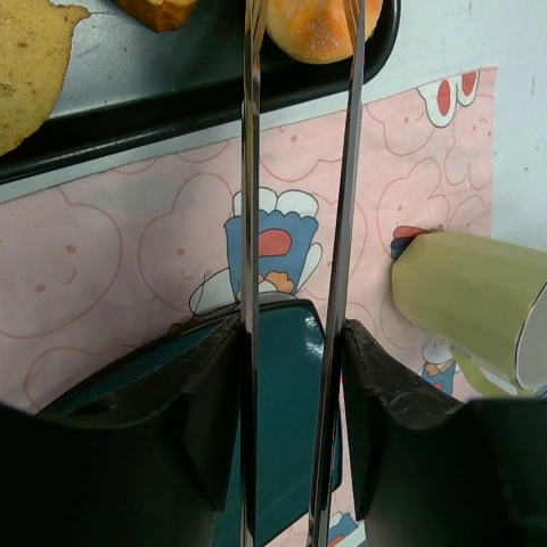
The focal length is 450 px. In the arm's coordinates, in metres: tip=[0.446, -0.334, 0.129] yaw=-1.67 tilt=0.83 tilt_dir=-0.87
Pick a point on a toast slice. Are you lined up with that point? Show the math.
Toast slice: at (13, 46)
Going straight down, the gripper lands at: (175, 258)
Gap right in the picture ≈ -0.058 m
Gap up in the picture ≈ 0.090 m
Picture right, in the arm's axes = (cos(yaw), sin(yaw)) = (cos(-1.67), sin(-1.67)) = (-0.099, -0.995)
Picture up, in the arm's axes = (-sin(yaw), cos(yaw)) = (0.995, -0.099)
Move = gap right × picture right + gap up × picture up = -0.058 × (-0.099, -0.995) + 0.090 × (0.995, -0.099) = (0.095, 0.049) m
New position = tip + move = (0.446, -0.334) + (0.095, 0.049) = (0.541, -0.285) m
Distance to move = √(0.095² + 0.049²) = 0.107 m
Lined up (within 0.02 m)? 0.107 ≥ 0.02, so no
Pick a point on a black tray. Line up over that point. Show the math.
Black tray: at (141, 86)
Going straight down, the gripper lands at: (175, 258)
Gap right in the picture ≈ -0.009 m
Gap up in the picture ≈ 0.081 m
Picture right, in the arm's axes = (cos(yaw), sin(yaw)) = (cos(-1.67), sin(-1.67)) = (-0.099, -0.995)
Picture up, in the arm's axes = (-sin(yaw), cos(yaw)) = (0.995, -0.099)
Move = gap right × picture right + gap up × picture up = -0.009 × (-0.099, -0.995) + 0.081 × (0.995, -0.099) = (0.081, 0.001) m
New position = tip + move = (0.446, -0.334) + (0.081, 0.001) = (0.527, -0.333) m
Distance to move = √(0.081² + 0.001²) = 0.081 m
Already lined up (within 0.02 m)? 0.081 ≥ 0.02, so no
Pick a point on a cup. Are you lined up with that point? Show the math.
Cup: at (508, 304)
Going straight down, the gripper lands at: (175, 258)
Gap right in the picture ≈ 0.148 m
Gap up in the picture ≈ -0.030 m
Picture right, in the arm's axes = (cos(yaw), sin(yaw)) = (cos(-1.67), sin(-1.67)) = (-0.099, -0.995)
Picture up, in the arm's axes = (-sin(yaw), cos(yaw)) = (0.995, -0.099)
Move = gap right × picture right + gap up × picture up = 0.148 × (-0.099, -0.995) + (-0.030) × (0.995, -0.099) = (-0.045, -0.144) m
New position = tip + move = (0.446, -0.334) + (-0.045, -0.144) = (0.401, -0.478) m
Distance to move = √((-0.045)² + (-0.144)²) = 0.151 m
Lined up (within 0.02 m)? 0.151 ≥ 0.02, so no
